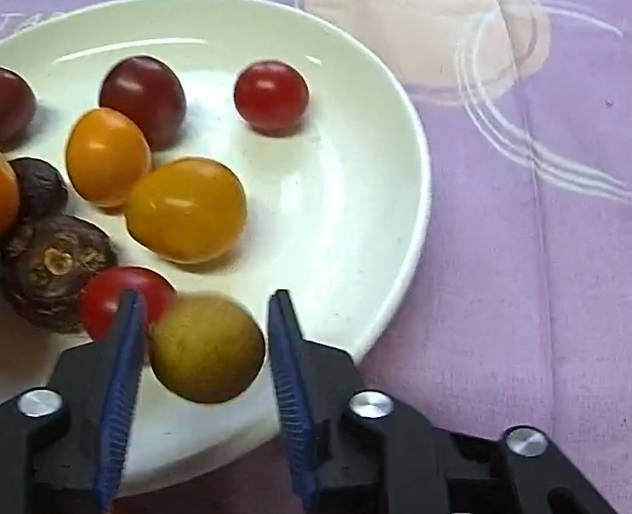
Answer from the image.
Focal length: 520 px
How far off is point column 526, row 267 from whoever took this picture, in millimetres? Just the number.
189
Can you tell me whether point column 331, row 428 or point column 201, row 109 is closer to the camera?
point column 331, row 428
Find the distance between point column 82, row 27 and the camera. Use millimetres. Just the number.
247
Work out whether point column 77, row 376 or point column 383, row 286 is the more distant one.
point column 383, row 286
the camera and point column 121, row 237 more than 300 mm apart? Write 1 for yes and 0 for no.
0
Length of the straight line joining point column 201, row 109 and point column 526, row 267, in millimetres? Just the number.
159
Determine the distance from point column 331, row 428 to point column 383, row 286. Use millimetres. Just the number.
76
Q: distance between point column 121, row 237 and point column 77, row 376, in millimetres? Just the number.
118
